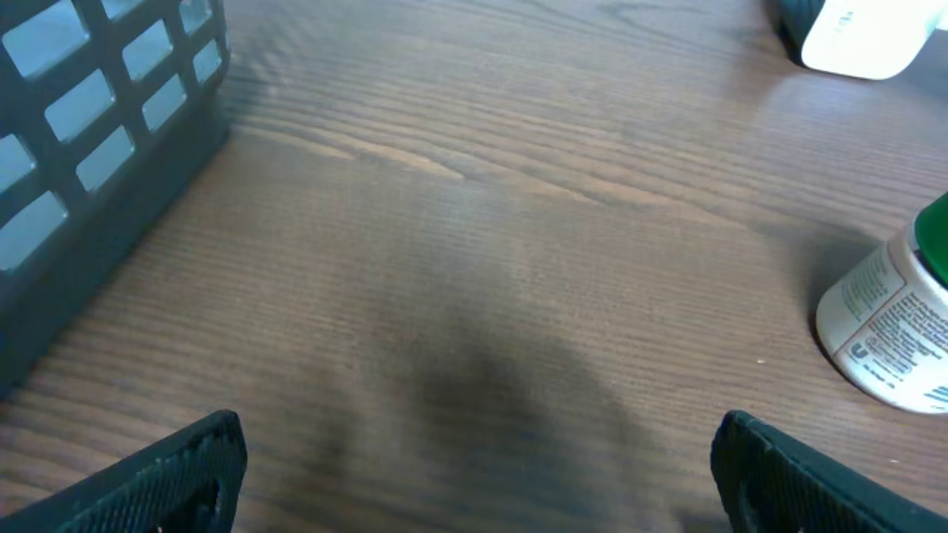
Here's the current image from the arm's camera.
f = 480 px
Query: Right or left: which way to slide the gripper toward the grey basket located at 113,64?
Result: Left
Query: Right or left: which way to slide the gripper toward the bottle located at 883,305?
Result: Right
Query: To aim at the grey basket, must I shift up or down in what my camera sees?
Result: Up
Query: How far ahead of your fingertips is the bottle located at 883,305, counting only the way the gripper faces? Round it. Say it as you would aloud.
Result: Ten centimetres
